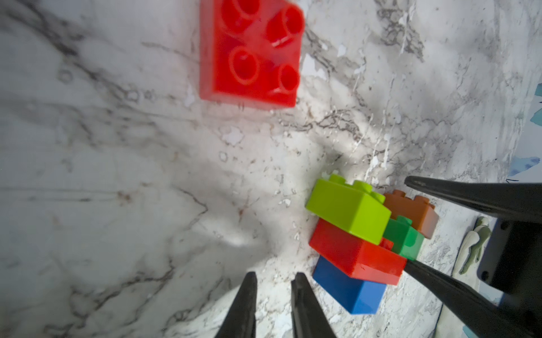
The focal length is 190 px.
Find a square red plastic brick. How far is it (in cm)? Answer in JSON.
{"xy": [360, 258], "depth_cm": 9.8}
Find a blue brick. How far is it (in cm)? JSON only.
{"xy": [356, 293], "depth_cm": 10.7}
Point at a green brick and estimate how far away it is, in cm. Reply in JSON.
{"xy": [349, 206], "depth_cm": 9.1}
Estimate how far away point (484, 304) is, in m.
0.125
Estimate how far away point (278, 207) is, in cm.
10.3
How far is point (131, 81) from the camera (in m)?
0.062
